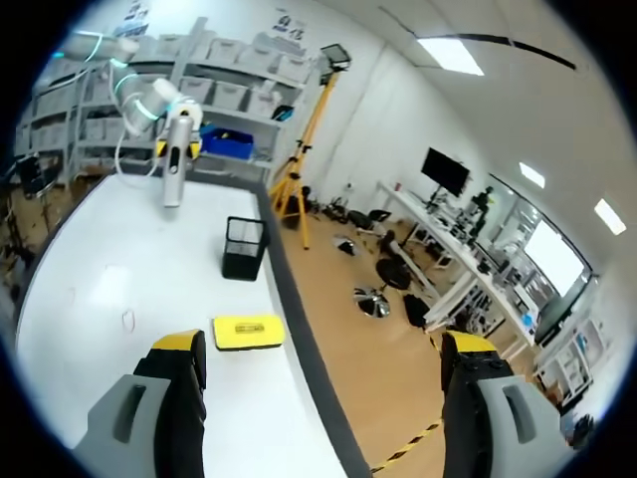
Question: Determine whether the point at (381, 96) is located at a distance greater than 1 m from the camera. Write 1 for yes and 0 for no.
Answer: 1

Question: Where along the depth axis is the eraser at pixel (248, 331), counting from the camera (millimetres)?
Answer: about 280 mm

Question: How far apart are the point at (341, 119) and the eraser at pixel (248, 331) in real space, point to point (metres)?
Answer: about 2.677 m

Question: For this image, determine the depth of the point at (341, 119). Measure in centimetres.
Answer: about 232.3 cm

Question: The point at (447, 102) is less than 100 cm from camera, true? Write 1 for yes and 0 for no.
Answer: 0

